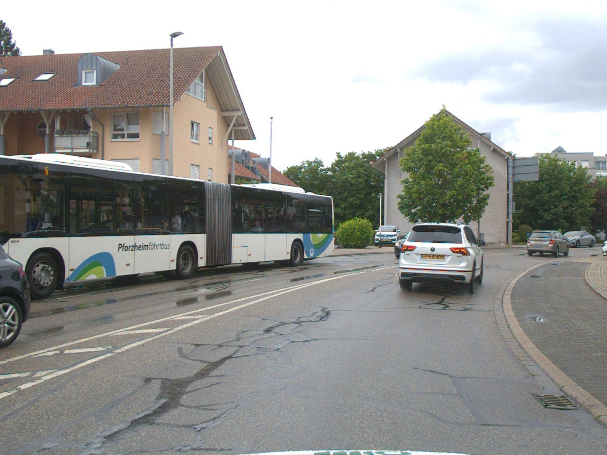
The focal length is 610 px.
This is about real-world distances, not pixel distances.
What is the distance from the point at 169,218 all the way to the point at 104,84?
83.4ft

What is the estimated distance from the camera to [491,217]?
59414mm

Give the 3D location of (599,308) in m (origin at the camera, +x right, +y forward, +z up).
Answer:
(5.75, 11.65, -1.50)

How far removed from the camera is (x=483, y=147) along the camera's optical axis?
59.5 m

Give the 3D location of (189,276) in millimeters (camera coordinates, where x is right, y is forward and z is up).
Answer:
(-3281, 17800, -1358)

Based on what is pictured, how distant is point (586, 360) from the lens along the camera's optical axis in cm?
724

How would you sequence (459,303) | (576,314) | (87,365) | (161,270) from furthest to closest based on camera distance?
(161,270) > (459,303) > (576,314) > (87,365)

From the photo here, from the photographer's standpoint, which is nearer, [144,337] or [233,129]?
[144,337]

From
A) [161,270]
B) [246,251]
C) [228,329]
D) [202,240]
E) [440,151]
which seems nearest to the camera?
[228,329]

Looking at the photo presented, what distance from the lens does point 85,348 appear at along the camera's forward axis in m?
7.76

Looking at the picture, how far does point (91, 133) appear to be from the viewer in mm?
37903

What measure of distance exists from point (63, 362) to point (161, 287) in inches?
342

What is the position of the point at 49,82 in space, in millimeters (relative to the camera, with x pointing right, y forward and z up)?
(-16964, 41759, 9253)

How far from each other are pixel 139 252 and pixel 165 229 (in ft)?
4.35

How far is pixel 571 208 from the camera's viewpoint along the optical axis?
61386mm

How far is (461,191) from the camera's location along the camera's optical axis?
46423mm

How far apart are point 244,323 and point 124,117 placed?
103ft

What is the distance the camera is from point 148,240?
1598 centimetres

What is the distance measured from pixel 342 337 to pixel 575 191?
60.3 metres

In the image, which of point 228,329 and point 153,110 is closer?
point 228,329

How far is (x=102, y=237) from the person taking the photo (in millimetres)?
14456

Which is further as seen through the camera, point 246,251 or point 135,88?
point 135,88

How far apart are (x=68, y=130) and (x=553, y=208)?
150 feet
